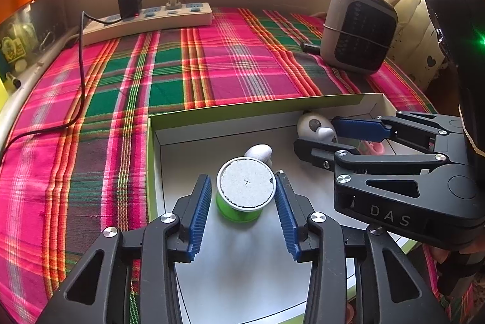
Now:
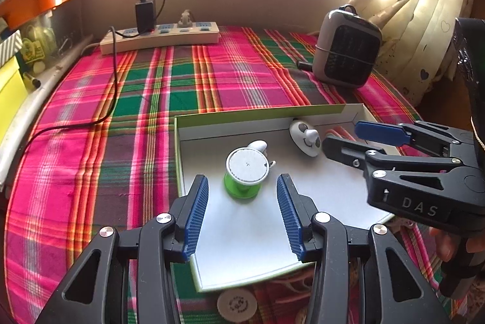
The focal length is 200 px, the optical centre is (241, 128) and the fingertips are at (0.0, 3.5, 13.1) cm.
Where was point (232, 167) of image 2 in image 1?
[225, 187]
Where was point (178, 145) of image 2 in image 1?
[158, 152]
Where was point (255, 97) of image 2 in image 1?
[255, 85]
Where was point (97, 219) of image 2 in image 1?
[69, 244]
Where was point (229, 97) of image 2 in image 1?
[223, 85]
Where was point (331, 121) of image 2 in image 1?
[348, 113]
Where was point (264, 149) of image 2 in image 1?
[268, 156]
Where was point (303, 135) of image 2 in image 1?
[314, 136]
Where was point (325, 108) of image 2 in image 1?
[340, 99]
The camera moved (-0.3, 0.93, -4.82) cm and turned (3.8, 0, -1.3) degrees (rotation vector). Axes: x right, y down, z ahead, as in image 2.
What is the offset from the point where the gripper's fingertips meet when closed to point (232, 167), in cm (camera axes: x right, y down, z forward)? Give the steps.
In image 1: (225, 187)
Lens distortion: small
Corrected for the turn = (225, 187) rotated by (-3.8, 0, 1.3) degrees = (223, 201)
Parallax in y = 201 - 167 = 34 px
Pixels from centre = 201 - 128 = 73 px
Depth = (focal length * move down - pixels from centre * move ahead) / parallax = (200 * 0.93 - 73 * (-4.82)) / 34 = (186 - (-351.86)) / 34 = 537.86 / 34 = 15.8 cm
Right of the camera = (x - centre x) * depth / focal length = (232 - 241) * 15.8 / 200 = -0.7 cm
Down from the camera = (y - centre y) * depth / focal length = (167 - 128) * 15.8 / 200 = 3.1 cm
From the fingertips = (right, down, depth) - fingertips = (-0.7, 3.1, 15.8) - (0.0, 3.5, 13.1) = (-0.7, -0.4, 2.7) cm
If I closed now, would that point be between the fingertips? no
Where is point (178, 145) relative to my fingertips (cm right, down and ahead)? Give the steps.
In image 1: (158, 152)
Lens distortion: too large to triangulate
Depth ~ 17.3 cm
Right of the camera ~ -5.6 cm
Down from the camera ~ 1.5 cm
From the fingertips = (right, down, depth) - fingertips = (-5.6, 1.5, 17.3) - (0.0, 3.5, 13.1) = (-5.6, -2.0, 4.2) cm
If I closed now, would that point be between the fingertips? no
